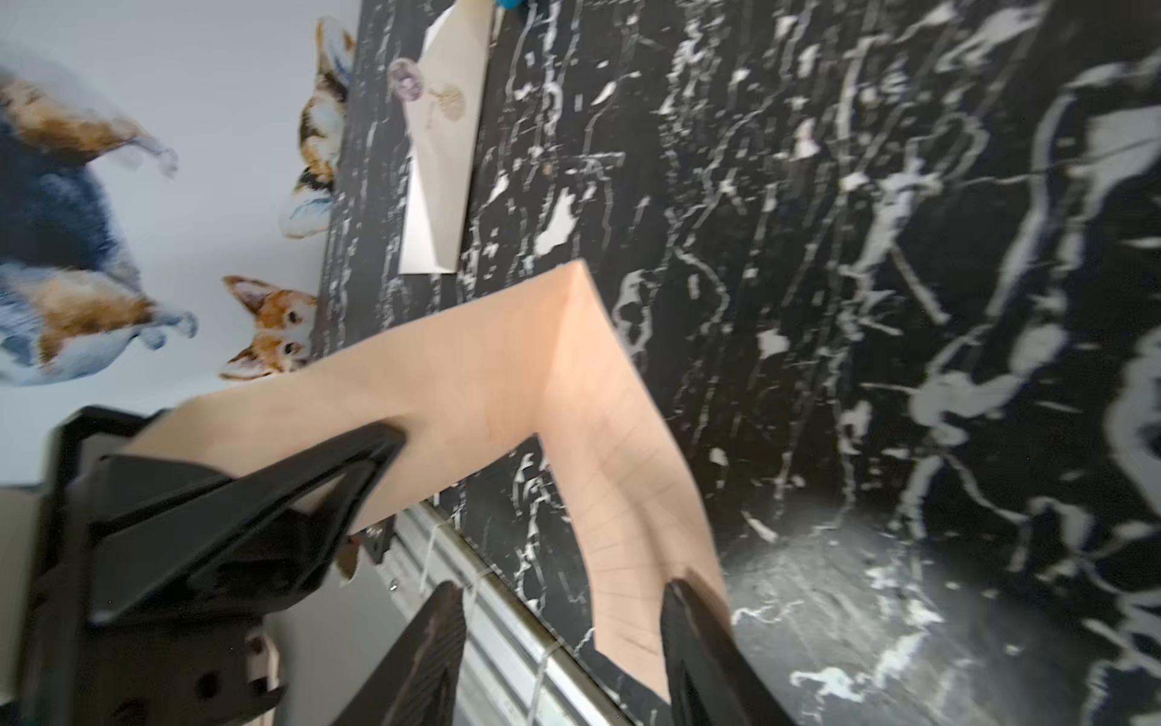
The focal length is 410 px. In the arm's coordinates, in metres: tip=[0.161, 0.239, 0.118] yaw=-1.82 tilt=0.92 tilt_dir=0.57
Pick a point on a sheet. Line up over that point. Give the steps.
Sheet: at (514, 366)
Spot straight below the gripper: (743, 518)
Error right in the image ≈ -0.036 m
Error up in the image ≈ 0.055 m
Image right, in the arm's axes = (cos(yaw), sin(yaw)) = (cos(-1.82), sin(-1.82)) = (-0.247, -0.969)
Image up, in the arm's axes = (-sin(yaw), cos(yaw)) = (0.969, -0.247)
Move = error right * image right + error up * image up = -0.036 * (-0.247, -0.969) + 0.055 * (0.969, -0.247) = (0.062, 0.021) m
Target = tip + move = (0.161, 0.239) + (0.062, 0.021) = (0.223, 0.260) m
Distance to move = sqrt(0.062^2 + 0.021^2) = 0.065 m
Lined up already (within 0.02 m)? 0.065 >= 0.02, so no
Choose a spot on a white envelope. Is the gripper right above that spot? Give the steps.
White envelope: at (453, 62)
Spot straight below the gripper: (743, 518)
Error right in the image ≈ -0.188 m
Error up in the image ≈ 0.290 m
Image right, in the arm's axes = (cos(yaw), sin(yaw)) = (cos(-1.82), sin(-1.82)) = (-0.247, -0.969)
Image up, in the arm's axes = (-sin(yaw), cos(yaw)) = (0.969, -0.247)
Move = error right * image right + error up * image up = -0.188 * (-0.247, -0.969) + 0.290 * (0.969, -0.247) = (0.327, 0.111) m
Target = tip + move = (0.161, 0.239) + (0.327, 0.111) = (0.488, 0.350) m
Distance to move = sqrt(0.327^2 + 0.111^2) = 0.345 m
Lined up (within 0.02 m)? 0.345 >= 0.02, so no
